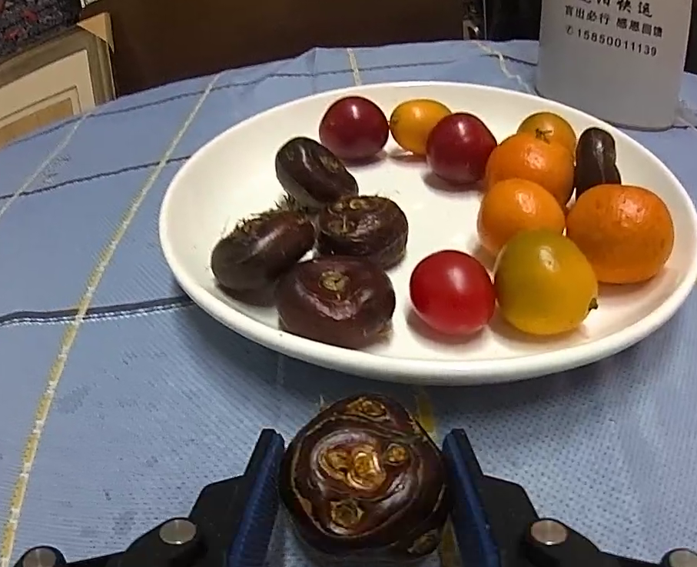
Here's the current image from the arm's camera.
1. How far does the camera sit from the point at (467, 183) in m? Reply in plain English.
Around 0.254m.
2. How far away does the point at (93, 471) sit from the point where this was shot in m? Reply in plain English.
Its depth is about 0.145m.
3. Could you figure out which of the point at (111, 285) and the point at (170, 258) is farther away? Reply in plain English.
The more distant is the point at (111, 285).
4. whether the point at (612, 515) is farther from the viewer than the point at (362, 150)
no
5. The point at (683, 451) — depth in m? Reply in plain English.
Roughly 0.127m from the viewpoint.
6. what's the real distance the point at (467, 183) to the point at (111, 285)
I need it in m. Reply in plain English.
Roughly 0.200m in a straight line.
